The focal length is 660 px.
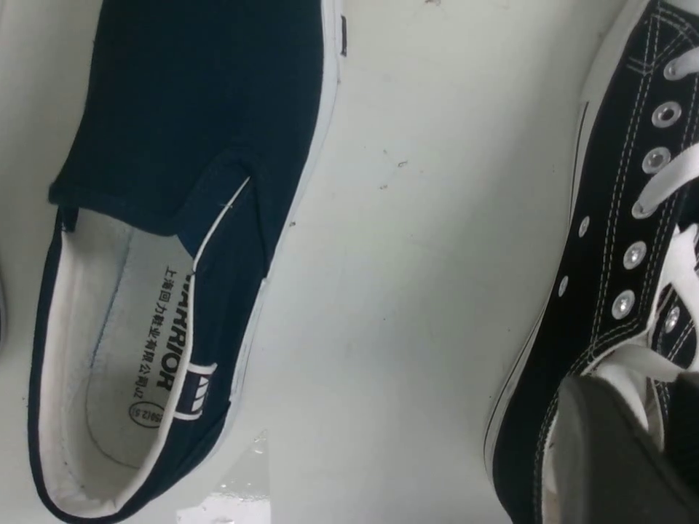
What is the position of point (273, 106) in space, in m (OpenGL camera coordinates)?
(-0.029, 0.060, -0.256)

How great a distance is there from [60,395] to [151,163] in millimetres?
102

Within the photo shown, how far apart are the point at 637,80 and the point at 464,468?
188mm

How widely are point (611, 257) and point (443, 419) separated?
0.12 m

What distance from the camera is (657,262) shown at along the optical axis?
0.675ft

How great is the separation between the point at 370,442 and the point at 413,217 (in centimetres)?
11.0

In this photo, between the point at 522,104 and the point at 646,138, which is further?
the point at 522,104

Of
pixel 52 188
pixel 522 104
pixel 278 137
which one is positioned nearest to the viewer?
pixel 52 188

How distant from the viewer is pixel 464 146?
11.78 inches

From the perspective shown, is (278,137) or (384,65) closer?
(278,137)

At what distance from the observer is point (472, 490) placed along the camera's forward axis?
1.036 ft

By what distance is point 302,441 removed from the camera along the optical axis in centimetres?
31.7

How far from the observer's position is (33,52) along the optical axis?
299mm

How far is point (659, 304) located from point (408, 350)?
0.393 ft

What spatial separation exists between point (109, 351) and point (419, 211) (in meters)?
0.15

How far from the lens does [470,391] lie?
0.31 meters

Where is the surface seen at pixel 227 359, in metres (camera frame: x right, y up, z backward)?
(-0.049, -0.040, -0.269)

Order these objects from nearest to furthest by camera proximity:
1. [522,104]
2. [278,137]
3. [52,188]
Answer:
[52,188] → [278,137] → [522,104]

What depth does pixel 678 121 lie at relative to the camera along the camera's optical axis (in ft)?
0.75

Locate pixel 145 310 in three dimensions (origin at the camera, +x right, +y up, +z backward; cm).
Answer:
(-8.9, -2.1, -29.1)

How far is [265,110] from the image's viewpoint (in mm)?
253

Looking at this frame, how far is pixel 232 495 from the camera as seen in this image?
32.1 cm

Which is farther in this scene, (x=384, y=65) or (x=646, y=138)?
(x=384, y=65)
